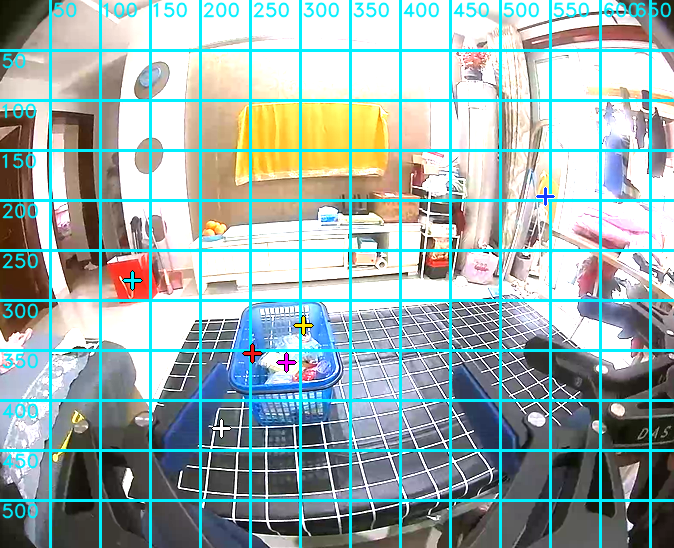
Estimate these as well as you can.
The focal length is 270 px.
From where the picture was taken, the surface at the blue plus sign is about 2197 mm away.
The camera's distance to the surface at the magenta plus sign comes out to 508 mm.
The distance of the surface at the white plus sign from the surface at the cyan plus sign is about 1751 mm.
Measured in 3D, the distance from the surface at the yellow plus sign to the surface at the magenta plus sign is 103 mm.
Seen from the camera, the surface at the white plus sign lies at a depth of 384 mm.
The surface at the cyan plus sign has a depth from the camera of 1531 mm.
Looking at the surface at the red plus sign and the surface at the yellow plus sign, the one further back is the surface at the yellow plus sign.
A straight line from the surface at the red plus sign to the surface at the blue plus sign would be 3190 mm long.
